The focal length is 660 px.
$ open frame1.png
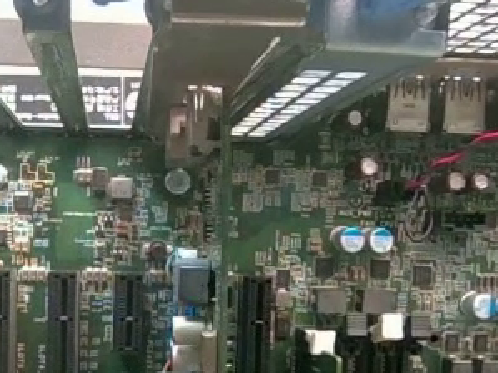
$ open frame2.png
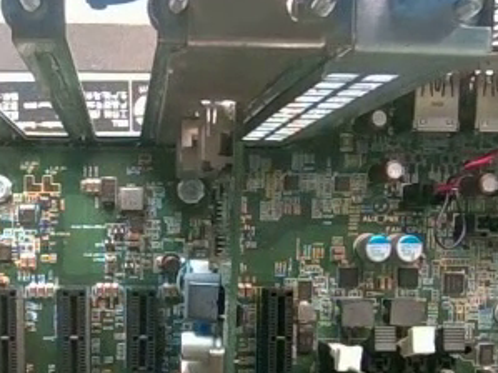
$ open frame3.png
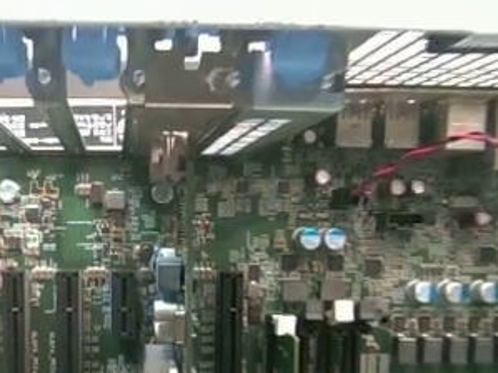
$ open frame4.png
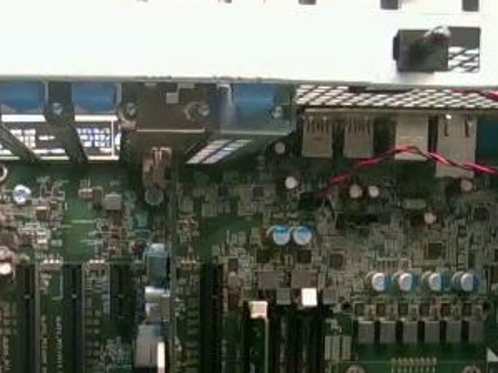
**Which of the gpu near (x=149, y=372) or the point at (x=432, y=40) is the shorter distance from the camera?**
the point at (x=432, y=40)

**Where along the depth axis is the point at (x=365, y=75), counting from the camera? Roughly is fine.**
155 millimeters

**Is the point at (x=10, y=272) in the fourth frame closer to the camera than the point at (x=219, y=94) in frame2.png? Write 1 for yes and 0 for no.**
0

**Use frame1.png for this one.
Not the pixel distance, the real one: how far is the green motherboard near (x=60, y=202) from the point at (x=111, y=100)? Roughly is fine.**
36 millimeters

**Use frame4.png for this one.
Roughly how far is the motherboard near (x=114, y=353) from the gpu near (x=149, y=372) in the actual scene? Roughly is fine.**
71 millimeters

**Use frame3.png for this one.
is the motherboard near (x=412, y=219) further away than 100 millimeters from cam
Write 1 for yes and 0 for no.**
1

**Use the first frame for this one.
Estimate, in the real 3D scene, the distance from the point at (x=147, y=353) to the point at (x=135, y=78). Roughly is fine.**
89 millimeters

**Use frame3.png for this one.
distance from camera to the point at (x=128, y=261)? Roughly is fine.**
248 millimeters

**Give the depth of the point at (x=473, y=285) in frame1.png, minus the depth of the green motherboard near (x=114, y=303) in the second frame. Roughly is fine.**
36 millimeters

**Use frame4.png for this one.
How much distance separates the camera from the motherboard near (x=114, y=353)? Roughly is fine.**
284 millimeters

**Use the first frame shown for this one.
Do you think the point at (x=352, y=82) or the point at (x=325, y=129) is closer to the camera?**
the point at (x=352, y=82)

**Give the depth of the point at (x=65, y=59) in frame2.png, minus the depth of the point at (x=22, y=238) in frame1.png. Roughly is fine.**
-97 millimeters

